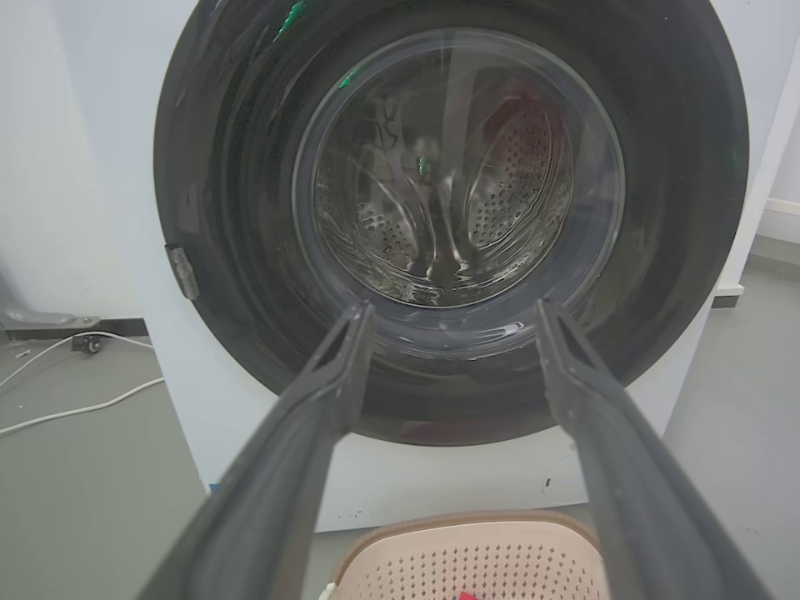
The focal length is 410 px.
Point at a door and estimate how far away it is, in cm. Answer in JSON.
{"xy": [666, 207], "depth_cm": 36.7}
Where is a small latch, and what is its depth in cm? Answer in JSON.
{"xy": [183, 272], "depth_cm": 33.8}
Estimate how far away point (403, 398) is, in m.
0.435
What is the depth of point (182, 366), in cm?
41.9
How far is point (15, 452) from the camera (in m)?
0.702
